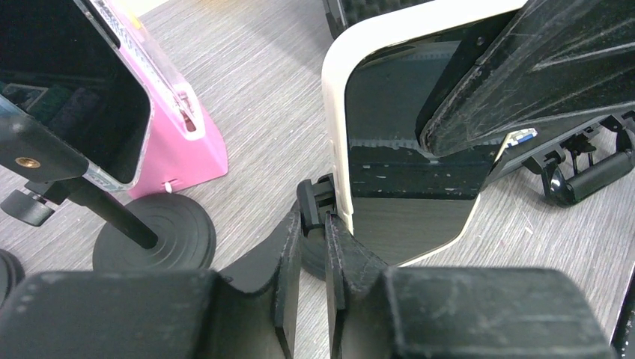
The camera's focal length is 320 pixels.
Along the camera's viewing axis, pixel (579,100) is 10.3 cm out.
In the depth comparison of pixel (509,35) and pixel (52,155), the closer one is pixel (509,35).
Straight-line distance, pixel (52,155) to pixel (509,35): 16.9 cm.
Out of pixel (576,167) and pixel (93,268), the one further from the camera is pixel (576,167).
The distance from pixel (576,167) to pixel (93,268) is 50.6 cm.
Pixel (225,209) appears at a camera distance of 34.2 cm.
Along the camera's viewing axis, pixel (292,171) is 36.6 cm out.
